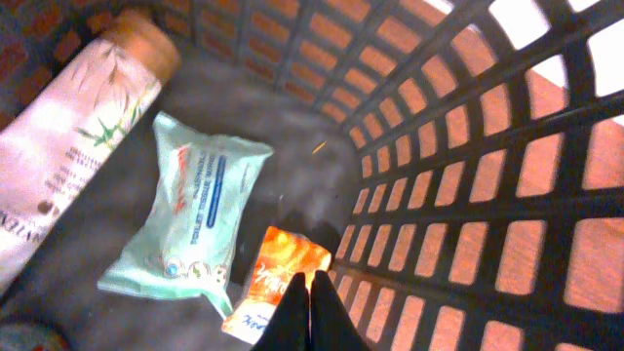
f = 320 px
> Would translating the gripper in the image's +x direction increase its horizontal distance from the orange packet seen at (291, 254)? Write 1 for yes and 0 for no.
1
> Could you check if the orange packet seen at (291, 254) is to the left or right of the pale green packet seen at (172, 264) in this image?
right
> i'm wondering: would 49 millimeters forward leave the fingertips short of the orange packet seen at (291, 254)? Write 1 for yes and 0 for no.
1
